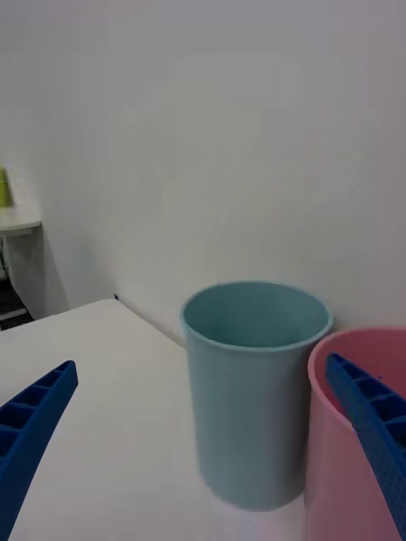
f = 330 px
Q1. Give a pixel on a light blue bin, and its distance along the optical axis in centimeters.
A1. (249, 406), 32.2 cm

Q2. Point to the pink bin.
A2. (337, 472)

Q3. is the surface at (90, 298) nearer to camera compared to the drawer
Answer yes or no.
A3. I can't find the drawer in this picture.

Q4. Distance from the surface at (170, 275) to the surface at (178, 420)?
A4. Roughly 27.8 cm

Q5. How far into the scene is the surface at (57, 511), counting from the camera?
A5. Roughly 38.6 cm

